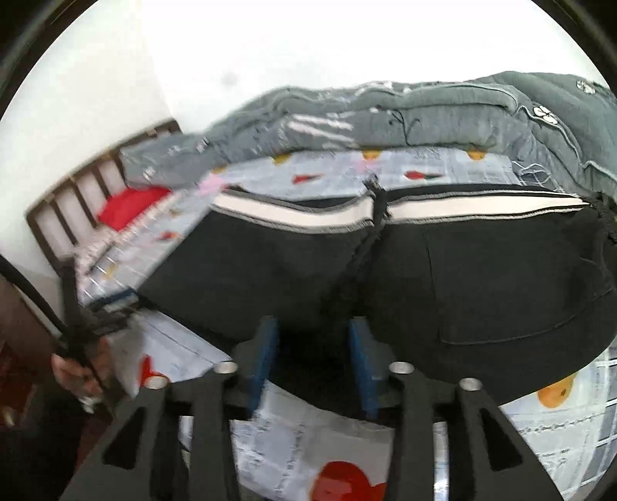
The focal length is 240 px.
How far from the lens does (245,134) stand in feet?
2.186

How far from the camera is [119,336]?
0.858ft

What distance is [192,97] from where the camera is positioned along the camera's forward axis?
899 mm

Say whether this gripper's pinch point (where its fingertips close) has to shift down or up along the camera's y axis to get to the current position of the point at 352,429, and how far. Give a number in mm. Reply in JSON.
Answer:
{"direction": "down", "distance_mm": 77}

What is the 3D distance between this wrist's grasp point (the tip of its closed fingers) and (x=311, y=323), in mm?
41

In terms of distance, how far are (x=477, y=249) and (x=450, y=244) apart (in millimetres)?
30

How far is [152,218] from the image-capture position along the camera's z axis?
0.627m

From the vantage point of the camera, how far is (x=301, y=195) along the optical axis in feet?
1.436

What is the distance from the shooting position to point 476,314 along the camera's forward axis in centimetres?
15.0

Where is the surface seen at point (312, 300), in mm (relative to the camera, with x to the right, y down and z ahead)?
(-1, 30, 184)

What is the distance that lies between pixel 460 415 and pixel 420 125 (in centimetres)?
52.0

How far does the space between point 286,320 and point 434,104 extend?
0.501 m

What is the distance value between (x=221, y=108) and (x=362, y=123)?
0.817 metres

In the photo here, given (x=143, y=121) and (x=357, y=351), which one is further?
(x=143, y=121)

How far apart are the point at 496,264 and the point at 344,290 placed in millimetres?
149

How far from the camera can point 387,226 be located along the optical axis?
0.263m

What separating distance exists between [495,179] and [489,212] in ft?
0.643

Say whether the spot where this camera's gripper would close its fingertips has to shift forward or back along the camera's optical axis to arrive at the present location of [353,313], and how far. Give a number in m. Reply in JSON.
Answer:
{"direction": "forward", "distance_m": 0.042}

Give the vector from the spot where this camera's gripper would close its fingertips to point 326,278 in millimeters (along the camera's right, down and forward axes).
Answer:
(9, -23, 68)

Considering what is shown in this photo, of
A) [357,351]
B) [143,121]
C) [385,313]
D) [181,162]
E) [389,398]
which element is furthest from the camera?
[143,121]

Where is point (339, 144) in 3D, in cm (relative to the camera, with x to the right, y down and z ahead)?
(6.1, -28.0, 51.7)

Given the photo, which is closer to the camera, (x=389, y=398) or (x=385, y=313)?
(x=389, y=398)

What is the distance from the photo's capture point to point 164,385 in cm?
6.1

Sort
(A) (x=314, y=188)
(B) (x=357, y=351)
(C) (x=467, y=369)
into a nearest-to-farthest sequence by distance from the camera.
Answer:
(B) (x=357, y=351), (C) (x=467, y=369), (A) (x=314, y=188)

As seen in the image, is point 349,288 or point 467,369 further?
point 349,288

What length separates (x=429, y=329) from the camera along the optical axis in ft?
0.509

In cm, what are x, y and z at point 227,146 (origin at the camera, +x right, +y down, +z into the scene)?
(-29.7, -40.0, 71.8)
